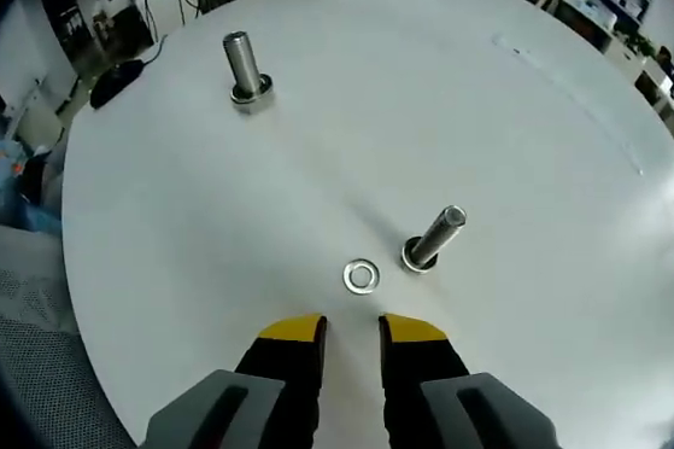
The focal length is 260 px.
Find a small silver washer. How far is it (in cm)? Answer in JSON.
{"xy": [365, 286], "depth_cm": 13.0}
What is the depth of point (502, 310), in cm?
11.9
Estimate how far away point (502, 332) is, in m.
0.114
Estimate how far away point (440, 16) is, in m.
0.289
